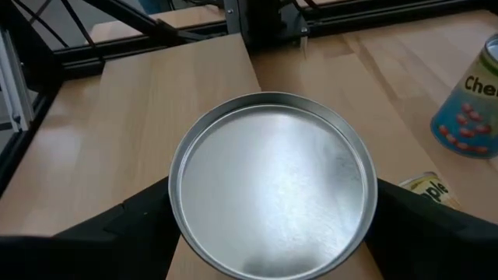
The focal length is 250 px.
How far across, left or right, is the can at pixel (464,124) from the jaws, in inches? Return JSON. Count right as positive.
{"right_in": 7.5}
Please say distance from gripper finger tip until the silver lid at pixel (274,179). Answer in inches. Return JSON.
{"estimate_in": 0.8}
Estimate the distance from the camera to the can at pixel (464,124). Answer in inches. Return JSON.
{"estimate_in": 9.2}
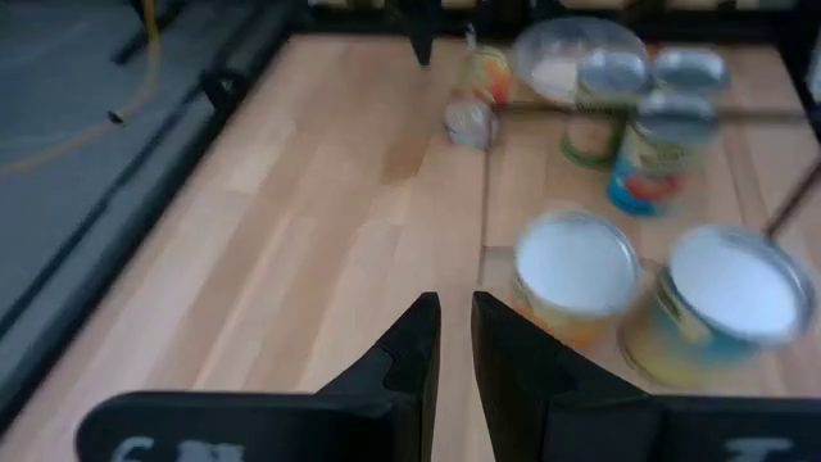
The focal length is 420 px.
How far across, left or right, is the silver-topped can at pixel (613,72) from the jaws, in inches? Return JSON. Positive means right.
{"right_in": 7.3}
Please say distance from gripper finger tip until the silver lid at pixel (690,71). Answer in inches. Return JSON.
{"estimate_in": 16.6}
Estimate the distance from the camera to the silver-topped can at pixel (613,72). Answer in inches. Return JSON.
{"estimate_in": 16.0}
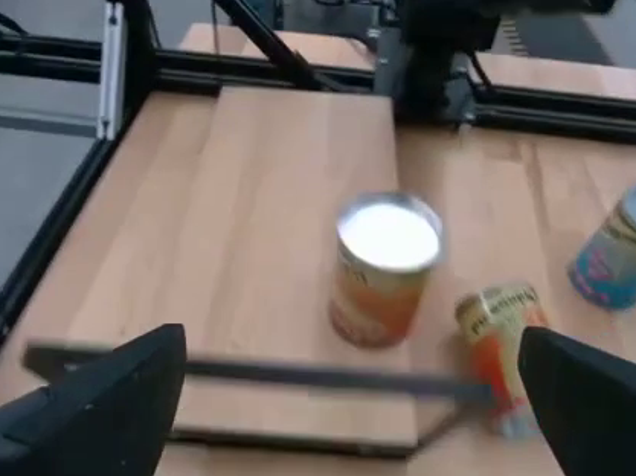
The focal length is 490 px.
How far across, left or right, is the silver lid at pixel (391,229) from the jaws, in inches? Return JSON. Use signs: + is right.
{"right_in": 1.6}
Please say distance from gripper finger tip until the corn can at pixel (499,311). Answer in inches. Return JSON.
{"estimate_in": 11.6}
Estimate the distance from the camera to the silver lid at pixel (391,229). Answer in inches. Return JSON.
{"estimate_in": 12.3}
